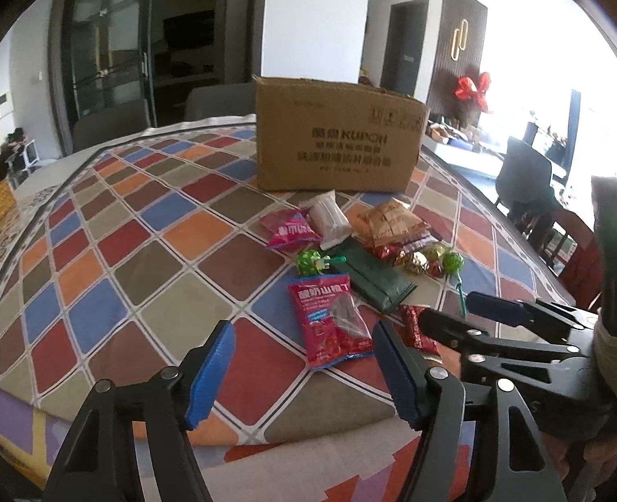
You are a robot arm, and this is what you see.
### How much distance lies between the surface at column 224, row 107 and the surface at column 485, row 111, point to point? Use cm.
~268.5 centimetres

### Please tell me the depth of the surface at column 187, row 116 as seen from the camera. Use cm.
~65.9 centimetres

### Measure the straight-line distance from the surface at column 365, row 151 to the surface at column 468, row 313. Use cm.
~23.4 centimetres

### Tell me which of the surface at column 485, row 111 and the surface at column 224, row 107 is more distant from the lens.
the surface at column 485, row 111

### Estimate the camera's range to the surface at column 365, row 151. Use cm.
~30.6 centimetres

